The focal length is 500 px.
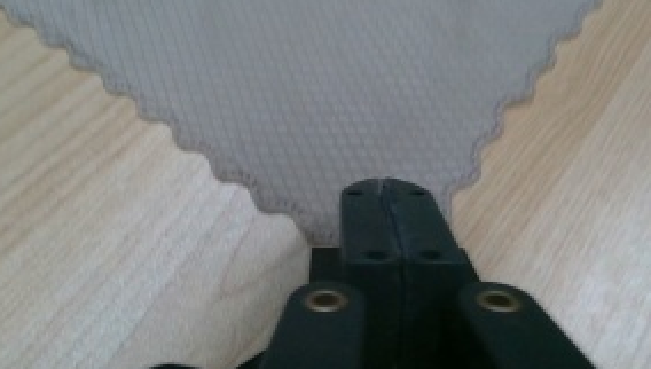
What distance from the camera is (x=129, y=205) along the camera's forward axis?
12.3 cm

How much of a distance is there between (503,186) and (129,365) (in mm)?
96

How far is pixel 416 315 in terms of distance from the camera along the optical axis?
0.077 m

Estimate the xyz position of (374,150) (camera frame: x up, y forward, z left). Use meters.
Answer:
(0.009, 0.127, -0.013)

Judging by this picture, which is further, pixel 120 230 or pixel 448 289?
pixel 120 230

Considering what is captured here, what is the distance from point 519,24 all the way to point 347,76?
53 millimetres

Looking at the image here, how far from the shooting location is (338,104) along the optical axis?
0.133 metres

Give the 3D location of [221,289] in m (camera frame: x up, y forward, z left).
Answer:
(-0.024, 0.114, 0.024)

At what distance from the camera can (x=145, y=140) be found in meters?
0.130

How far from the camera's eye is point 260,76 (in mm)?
137

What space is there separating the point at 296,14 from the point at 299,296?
99mm

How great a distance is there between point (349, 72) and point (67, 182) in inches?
3.09

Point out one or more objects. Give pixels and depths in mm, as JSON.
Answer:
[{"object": "cloth", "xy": [306, 56], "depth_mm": 140}]

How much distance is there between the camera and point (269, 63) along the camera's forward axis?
0.457ft

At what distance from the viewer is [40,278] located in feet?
0.381

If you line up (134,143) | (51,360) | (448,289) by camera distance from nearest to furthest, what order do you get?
(448,289)
(51,360)
(134,143)

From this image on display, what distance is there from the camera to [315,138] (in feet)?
0.423

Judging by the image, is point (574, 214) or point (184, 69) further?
point (184, 69)
